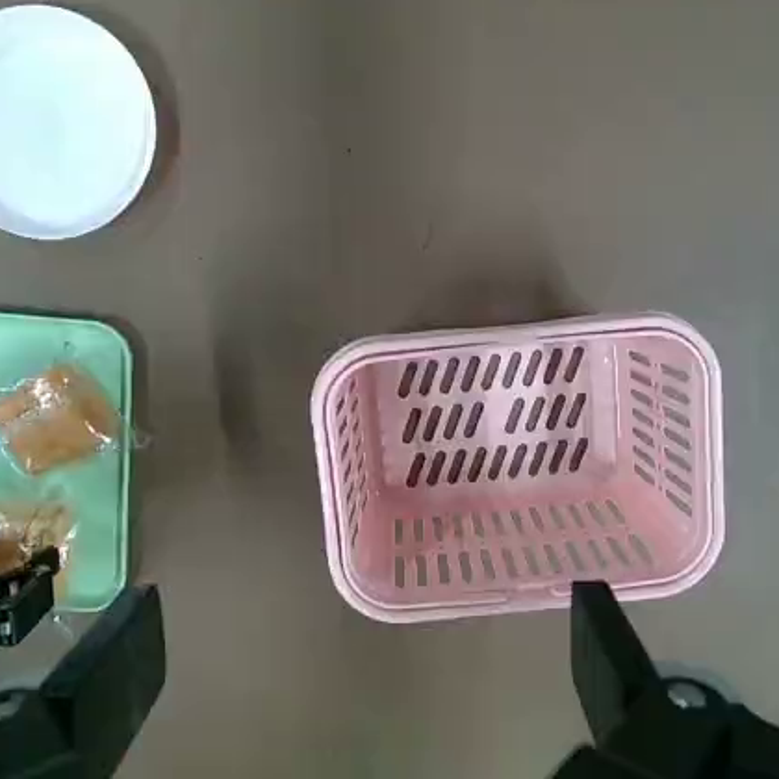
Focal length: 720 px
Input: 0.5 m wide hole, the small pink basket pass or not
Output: yes
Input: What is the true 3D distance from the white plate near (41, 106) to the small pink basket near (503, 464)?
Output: 0.496 m
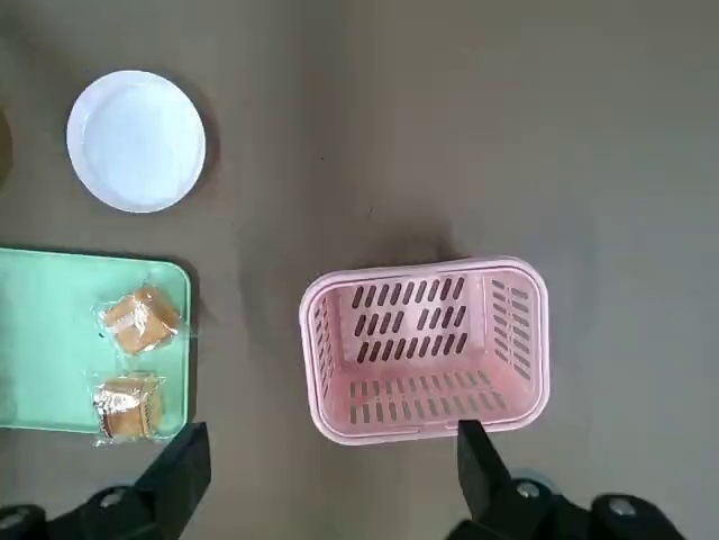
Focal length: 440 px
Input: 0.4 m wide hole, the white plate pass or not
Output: yes
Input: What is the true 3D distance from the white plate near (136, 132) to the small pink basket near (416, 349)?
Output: 0.496 m
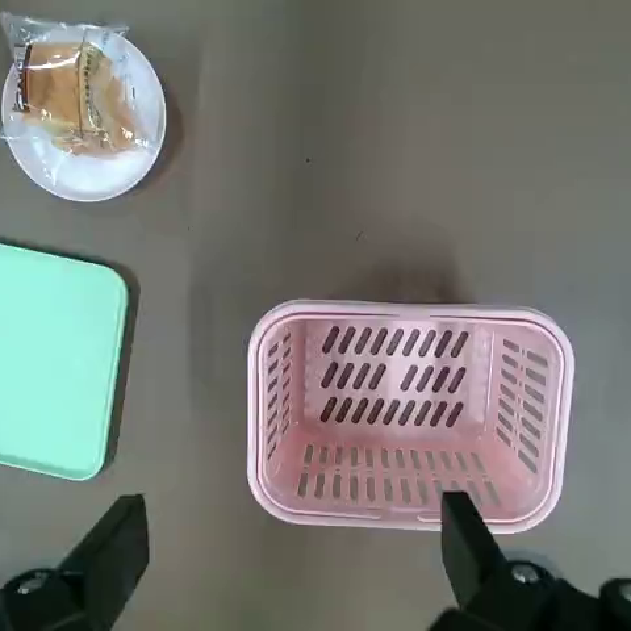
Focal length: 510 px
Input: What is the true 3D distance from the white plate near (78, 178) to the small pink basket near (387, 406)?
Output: 0.438 m
